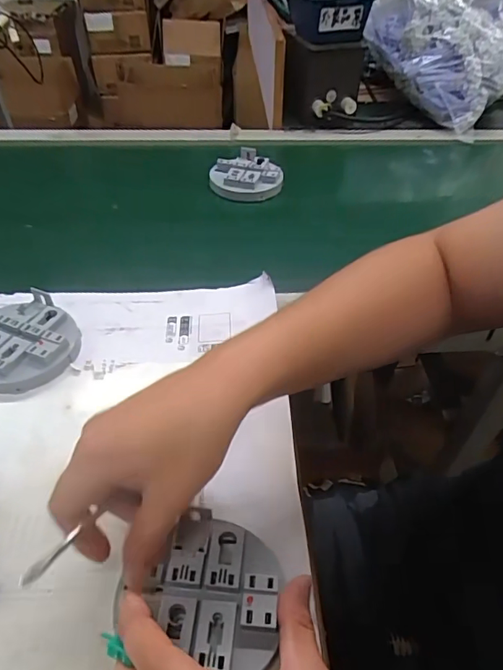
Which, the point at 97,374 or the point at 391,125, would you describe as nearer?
the point at 97,374

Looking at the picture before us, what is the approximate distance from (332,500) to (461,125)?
67.8 centimetres

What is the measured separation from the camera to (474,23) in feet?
2.740

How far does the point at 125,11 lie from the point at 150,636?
8.028 ft

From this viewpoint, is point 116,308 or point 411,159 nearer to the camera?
point 116,308

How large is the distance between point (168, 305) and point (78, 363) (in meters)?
0.110

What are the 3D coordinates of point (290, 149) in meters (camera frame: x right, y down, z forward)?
(0.064, -0.300, 0.817)

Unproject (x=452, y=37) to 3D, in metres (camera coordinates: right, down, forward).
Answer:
(0.331, -0.483, 0.833)

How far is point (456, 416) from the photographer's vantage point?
70.4 cm

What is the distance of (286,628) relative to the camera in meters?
0.251

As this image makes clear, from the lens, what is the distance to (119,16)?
82.27 inches

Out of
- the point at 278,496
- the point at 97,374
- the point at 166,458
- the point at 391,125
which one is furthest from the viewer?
the point at 391,125

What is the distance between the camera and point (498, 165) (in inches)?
36.17

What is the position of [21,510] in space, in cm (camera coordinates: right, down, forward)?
(-16.0, 12.3, 32.0)

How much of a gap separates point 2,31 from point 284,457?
4.718ft

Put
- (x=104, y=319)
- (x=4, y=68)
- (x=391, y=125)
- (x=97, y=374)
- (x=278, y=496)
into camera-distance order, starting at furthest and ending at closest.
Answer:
(x=4, y=68) → (x=391, y=125) → (x=104, y=319) → (x=97, y=374) → (x=278, y=496)

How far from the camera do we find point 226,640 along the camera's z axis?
253 mm

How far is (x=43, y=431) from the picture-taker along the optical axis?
0.378 metres

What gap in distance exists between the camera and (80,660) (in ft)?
0.861

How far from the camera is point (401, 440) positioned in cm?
115.6

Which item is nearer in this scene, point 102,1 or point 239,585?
point 239,585

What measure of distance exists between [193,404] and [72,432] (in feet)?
0.526

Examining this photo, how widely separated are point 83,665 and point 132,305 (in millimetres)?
321
